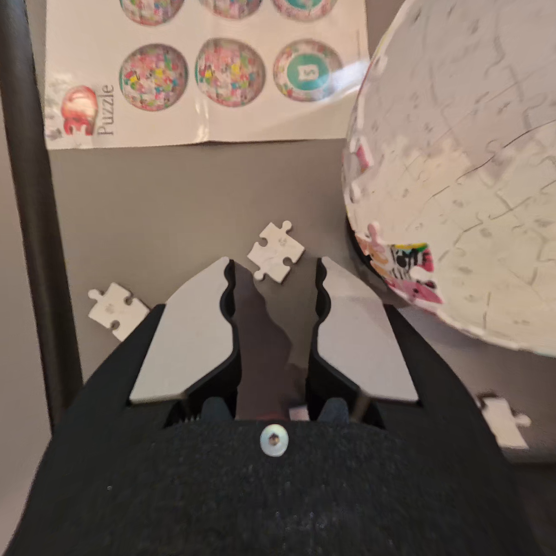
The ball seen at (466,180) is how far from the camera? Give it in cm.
11.6 cm

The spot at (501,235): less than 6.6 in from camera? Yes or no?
yes

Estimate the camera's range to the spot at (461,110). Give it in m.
0.106 m

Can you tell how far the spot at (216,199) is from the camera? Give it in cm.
14.8 cm

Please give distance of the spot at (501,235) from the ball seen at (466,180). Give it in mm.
33 mm

